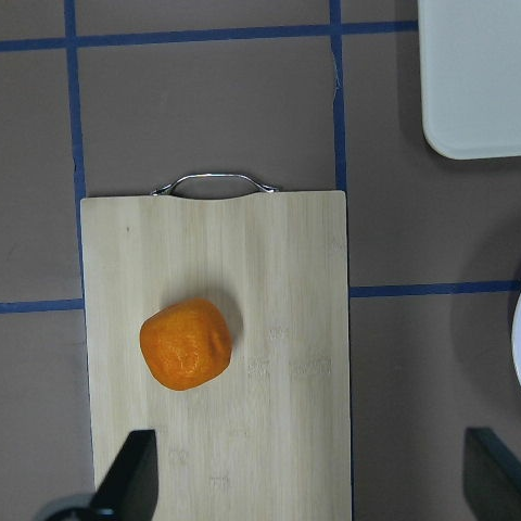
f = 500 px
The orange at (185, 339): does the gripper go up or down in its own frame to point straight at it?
down
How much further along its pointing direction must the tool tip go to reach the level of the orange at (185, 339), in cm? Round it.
24
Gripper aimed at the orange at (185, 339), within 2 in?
Nope.
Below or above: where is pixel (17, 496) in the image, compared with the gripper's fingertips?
Below.
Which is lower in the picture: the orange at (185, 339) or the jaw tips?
The jaw tips.
